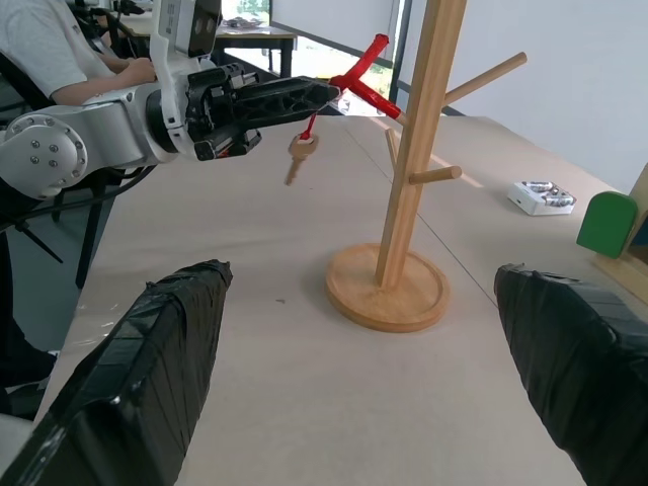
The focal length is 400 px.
i need the depth for the seated person at pixel <61, 51>
In centimeters, please.
100.2cm
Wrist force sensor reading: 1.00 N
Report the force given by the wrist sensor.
The wrist force sensor reads 1.00 N.
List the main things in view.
Robot arm, key, red strap, wooden stand, table, gripper fingers, person, small white box
Give me the direct distance from the small brass key at pixel <299, 155> to the seated person at pixel <61, 51>. In centimeters, please.
99.3cm
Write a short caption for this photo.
A robot arm works beside a wooden peg stand on a table.
How far is the small brass key at pixel <299, 155> from me, looking through this camera, in centimeters?
34.9cm
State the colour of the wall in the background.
The wall is a pale greyish white.
